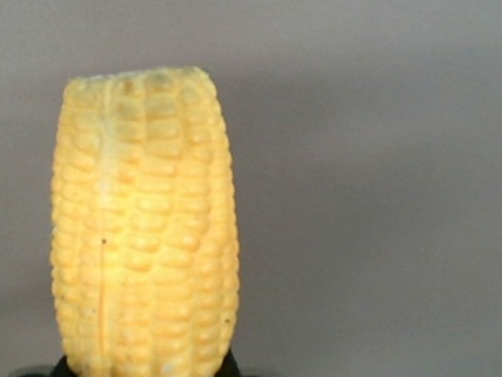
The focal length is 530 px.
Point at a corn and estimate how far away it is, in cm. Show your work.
Position in the image: (144, 227)
Edges: (53, 274), (237, 274)
Apparent size = 237 - 53 = 184 px
Physical size ≈ 4.5 cm
Distance = focal length * physical size / apparent size = 530 * 4.5 / 184 = 13.0 cm
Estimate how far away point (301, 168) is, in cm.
24.9
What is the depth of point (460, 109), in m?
0.262
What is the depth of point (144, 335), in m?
0.121
